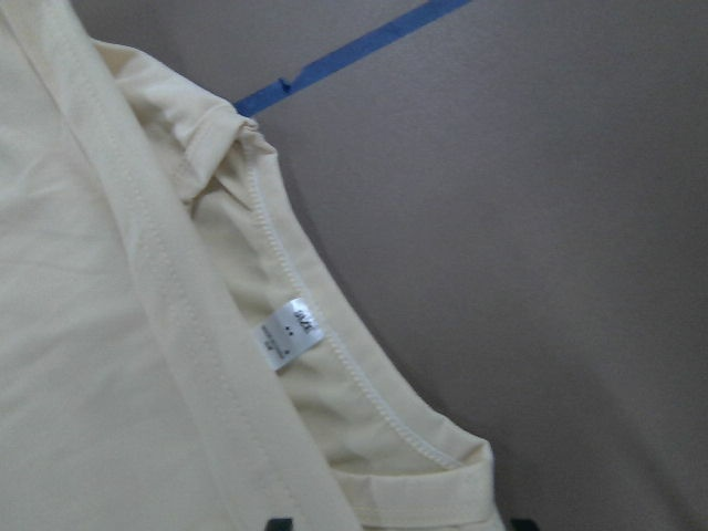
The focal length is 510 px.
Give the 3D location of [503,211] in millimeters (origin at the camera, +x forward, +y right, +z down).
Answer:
(211, 61, -21)

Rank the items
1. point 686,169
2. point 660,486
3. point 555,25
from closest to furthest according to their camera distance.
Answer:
1. point 660,486
2. point 686,169
3. point 555,25

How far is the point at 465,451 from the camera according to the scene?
190 millimetres

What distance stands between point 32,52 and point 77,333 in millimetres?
148

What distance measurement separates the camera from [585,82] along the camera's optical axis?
0.216 metres

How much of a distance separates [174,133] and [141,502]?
0.159m

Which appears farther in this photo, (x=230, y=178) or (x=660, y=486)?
(x=230, y=178)

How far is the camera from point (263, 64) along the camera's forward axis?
24.3cm

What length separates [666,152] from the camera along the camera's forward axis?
205 mm

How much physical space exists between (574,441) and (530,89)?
145mm

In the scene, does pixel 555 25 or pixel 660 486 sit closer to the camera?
pixel 660 486

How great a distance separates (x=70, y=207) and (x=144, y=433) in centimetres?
10.9

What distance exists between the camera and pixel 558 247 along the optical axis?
20.5cm

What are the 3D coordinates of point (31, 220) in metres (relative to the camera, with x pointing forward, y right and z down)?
(0.238, -0.151, -0.020)

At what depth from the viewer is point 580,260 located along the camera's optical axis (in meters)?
0.202

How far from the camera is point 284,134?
0.234 metres

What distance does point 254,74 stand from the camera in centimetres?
24.3

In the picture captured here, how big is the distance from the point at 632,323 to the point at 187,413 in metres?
0.178

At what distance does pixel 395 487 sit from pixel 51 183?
0.674 ft

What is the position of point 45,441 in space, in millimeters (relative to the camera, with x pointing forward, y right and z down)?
(213, -130, 75)

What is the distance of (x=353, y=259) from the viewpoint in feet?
0.712

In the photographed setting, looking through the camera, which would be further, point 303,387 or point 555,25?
point 555,25

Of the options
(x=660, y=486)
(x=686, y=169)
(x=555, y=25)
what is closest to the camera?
(x=660, y=486)
